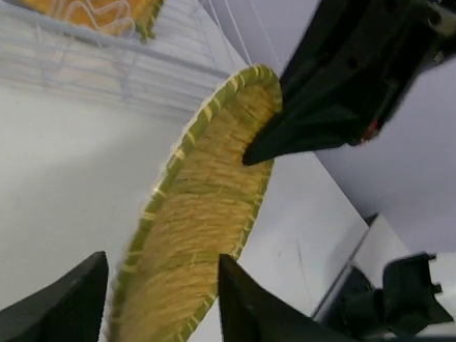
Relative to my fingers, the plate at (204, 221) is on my right.
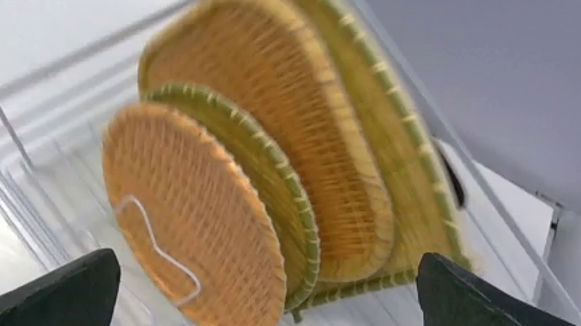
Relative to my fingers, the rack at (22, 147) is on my left.
